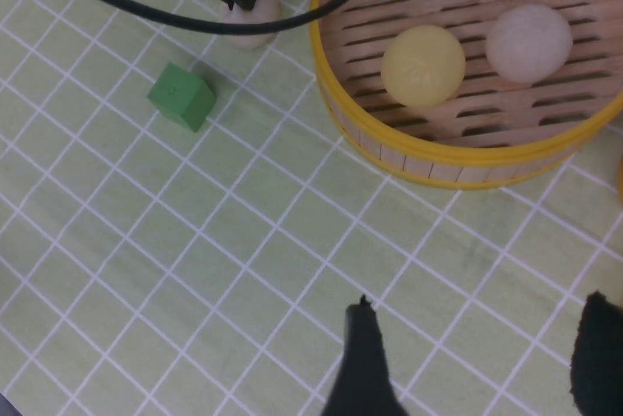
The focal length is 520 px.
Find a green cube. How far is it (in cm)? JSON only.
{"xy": [181, 97], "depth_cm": 40.5}
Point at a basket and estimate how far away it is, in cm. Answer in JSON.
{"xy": [528, 116], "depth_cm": 35.6}
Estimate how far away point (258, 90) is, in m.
0.43
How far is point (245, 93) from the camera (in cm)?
43.3
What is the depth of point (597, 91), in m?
0.35
